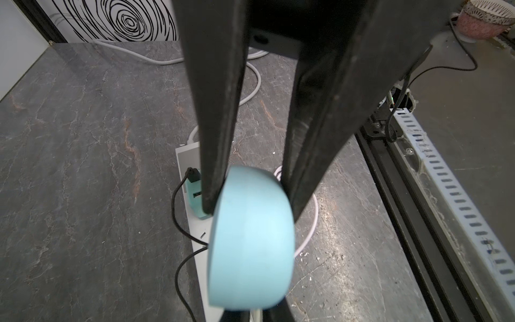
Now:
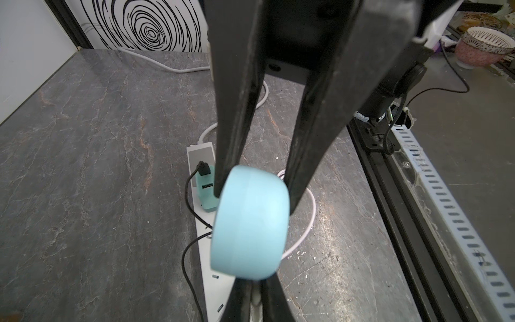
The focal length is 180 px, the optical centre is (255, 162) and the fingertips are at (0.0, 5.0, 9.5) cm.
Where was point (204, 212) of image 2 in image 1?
[198, 220]
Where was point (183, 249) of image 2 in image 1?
[179, 262]
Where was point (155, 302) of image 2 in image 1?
[153, 319]
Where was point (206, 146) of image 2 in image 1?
[196, 146]
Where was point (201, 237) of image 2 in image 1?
[197, 253]
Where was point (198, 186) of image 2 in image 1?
[189, 194]
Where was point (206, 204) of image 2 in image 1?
[199, 213]
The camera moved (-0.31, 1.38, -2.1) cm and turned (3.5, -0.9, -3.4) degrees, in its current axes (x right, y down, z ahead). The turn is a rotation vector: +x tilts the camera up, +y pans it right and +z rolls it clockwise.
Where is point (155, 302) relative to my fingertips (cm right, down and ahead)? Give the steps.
Same point in image 1: (153, 319)
Lens distortion: small
Without the rotation = (153, 319) rotated by (-3.5, 0.9, 3.4) degrees = (141, 331)
Disparity in y = 331 − 302 = 29 px
Pixels from centre = 331 − 162 = 169 px
Depth = (focal length × move down − pixels from centre × move ahead) / disparity = (180 × 1.38 − 169 × (-2.1)) / 29 = (248.4 − (-354.9)) / 29 = 603.3 / 29 = 20.8 cm
Right of the camera ≈ -11.5 cm
Down from the camera ≈ 15.1 cm
Offset = (right, down, depth) − fingertips = (-11.5, 15.1, 20.8) − (0.0, 5.0, 9.5) = (-11.5, 10.1, 11.3) cm
Between the fingers? no
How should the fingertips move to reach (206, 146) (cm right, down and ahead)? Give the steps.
Same point in image 1: (196, 146)
Lens distortion: small
Without the rotation = (196, 146) rotated by (-3.5, 0.9, 3.4) degrees = (200, 154)
Disparity in y = 154 − 146 = 8 px, too small to triangulate
Depth ≈ 30.6 cm
Right of the camera = (x − centre x) × depth / focal length = (206 − 255) × 30.6 / 180 = -8.3 cm
Down from the camera = (y − centre y) × depth / focal length = (146 − 162) × 30.6 / 180 = -2.7 cm
Offset = (right, down, depth) − fingertips = (-8.3, -2.7, 30.6) − (0.0, 5.0, 9.5) = (-8.3, -7.7, 21.1) cm
Between the fingers? no
